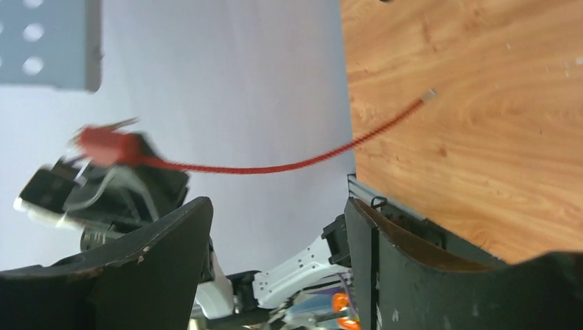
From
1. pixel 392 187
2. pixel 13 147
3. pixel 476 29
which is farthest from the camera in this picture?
pixel 13 147

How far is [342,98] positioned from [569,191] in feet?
1.890

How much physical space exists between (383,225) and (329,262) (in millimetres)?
433

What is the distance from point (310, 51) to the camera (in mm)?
762

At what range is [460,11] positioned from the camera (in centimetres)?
35.3

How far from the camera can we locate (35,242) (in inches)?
28.98

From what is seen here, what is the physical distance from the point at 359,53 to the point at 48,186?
0.581 metres

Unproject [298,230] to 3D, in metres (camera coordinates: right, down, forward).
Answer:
(0.020, 0.183, 0.845)

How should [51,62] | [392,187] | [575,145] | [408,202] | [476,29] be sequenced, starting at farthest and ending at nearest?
[392,187]
[408,202]
[51,62]
[476,29]
[575,145]

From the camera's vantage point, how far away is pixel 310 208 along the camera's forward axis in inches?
33.07

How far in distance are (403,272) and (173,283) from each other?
0.072 meters

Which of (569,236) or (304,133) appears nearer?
(569,236)

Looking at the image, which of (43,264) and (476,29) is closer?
(476,29)

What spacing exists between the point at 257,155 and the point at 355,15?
39.8 cm

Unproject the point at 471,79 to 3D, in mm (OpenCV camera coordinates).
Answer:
(212, -100, 354)

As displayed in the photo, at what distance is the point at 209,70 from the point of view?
73.3cm

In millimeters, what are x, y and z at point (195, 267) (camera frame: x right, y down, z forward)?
(-38, 41, 120)

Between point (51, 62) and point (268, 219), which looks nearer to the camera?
point (51, 62)

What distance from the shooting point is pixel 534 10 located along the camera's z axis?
0.271 m

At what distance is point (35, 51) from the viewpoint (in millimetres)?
365

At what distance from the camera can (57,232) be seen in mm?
740

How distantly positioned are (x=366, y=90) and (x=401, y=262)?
618 mm

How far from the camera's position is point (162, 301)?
0.296 feet
